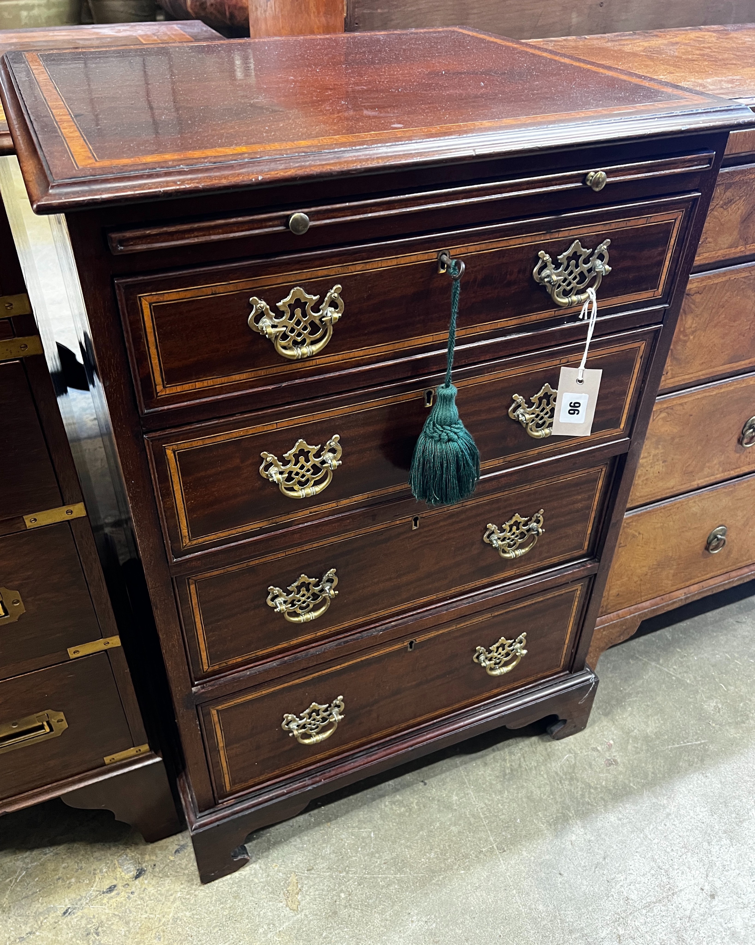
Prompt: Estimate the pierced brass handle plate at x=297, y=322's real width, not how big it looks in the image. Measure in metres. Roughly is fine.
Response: 0.07 m.

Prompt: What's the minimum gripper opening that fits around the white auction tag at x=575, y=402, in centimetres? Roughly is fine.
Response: 4 cm.

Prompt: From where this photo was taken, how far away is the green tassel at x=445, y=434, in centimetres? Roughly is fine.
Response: 92 cm.

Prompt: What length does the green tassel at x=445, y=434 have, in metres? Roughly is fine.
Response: 0.21 m.

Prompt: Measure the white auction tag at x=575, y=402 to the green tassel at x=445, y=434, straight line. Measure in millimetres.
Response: 166 mm.

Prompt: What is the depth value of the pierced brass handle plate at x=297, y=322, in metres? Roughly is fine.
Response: 0.86 m.

